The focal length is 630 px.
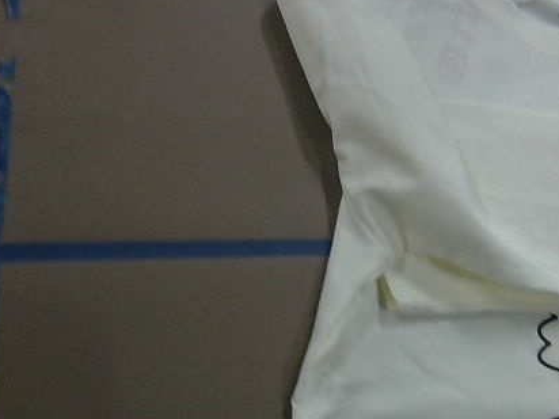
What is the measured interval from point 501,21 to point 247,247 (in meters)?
0.259

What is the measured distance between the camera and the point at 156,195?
1.129 ft

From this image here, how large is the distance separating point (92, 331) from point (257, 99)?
163 mm

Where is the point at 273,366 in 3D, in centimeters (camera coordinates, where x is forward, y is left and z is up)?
(31.8, 0.3, -8.0)

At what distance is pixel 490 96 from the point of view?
1.377ft

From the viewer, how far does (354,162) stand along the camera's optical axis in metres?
0.374

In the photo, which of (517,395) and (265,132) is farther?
(265,132)

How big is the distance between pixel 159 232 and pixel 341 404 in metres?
0.130

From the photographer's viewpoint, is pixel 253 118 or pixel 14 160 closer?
pixel 14 160

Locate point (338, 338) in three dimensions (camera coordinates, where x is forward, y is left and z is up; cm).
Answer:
(32.9, -3.1, -6.8)

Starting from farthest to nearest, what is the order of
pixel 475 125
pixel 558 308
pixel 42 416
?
pixel 475 125 → pixel 558 308 → pixel 42 416

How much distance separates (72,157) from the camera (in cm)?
34.3

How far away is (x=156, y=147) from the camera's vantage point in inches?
14.00

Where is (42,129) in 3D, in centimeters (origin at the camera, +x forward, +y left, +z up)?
(34.7, 12.4, 4.2)

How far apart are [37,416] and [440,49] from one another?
0.328 metres

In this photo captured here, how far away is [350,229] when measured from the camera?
35.6 cm

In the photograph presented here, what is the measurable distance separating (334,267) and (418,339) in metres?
0.060

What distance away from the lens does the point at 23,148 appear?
0.340 meters

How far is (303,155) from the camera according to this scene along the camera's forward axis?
0.373m

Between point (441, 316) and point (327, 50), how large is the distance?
18.1 centimetres

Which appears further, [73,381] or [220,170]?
[220,170]

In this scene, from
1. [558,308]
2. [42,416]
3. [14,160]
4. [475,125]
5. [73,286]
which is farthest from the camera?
[475,125]

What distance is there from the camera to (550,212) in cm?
39.1
